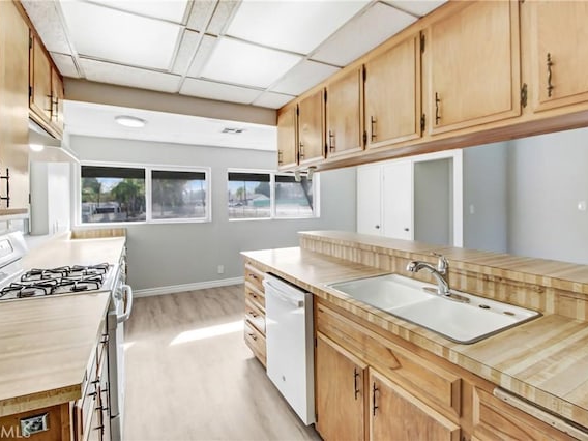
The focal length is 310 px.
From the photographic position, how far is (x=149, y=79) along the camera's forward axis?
241cm

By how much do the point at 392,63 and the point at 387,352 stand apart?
1622mm

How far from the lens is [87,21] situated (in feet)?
5.42

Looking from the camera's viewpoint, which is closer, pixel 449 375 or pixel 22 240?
pixel 449 375

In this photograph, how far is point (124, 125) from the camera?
3.61m

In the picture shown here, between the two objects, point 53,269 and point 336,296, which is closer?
point 336,296

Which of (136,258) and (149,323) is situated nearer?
(149,323)

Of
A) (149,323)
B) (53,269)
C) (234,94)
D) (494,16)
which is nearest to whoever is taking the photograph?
(494,16)

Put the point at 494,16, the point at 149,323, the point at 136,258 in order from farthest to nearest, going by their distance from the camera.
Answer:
the point at 136,258 > the point at 149,323 > the point at 494,16

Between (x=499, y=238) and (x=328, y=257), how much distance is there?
158 inches

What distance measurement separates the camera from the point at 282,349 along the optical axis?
2004mm

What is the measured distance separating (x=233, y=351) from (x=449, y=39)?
284 cm

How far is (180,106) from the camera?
277 centimetres

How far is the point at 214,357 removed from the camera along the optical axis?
2753 millimetres

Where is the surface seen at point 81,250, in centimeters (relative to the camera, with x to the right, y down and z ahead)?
(-209, 29, 303)

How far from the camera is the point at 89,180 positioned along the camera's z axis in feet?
14.3

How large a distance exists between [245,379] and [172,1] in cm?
248

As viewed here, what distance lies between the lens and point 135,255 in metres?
4.52

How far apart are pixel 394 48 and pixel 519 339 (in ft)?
5.41

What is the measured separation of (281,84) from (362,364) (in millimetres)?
2155

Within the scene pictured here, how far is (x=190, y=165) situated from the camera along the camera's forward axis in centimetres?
488

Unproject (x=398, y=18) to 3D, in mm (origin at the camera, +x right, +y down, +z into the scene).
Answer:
(564, -1097, 1666)

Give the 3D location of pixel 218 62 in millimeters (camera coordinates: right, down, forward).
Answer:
(-524, -1103, 2152)
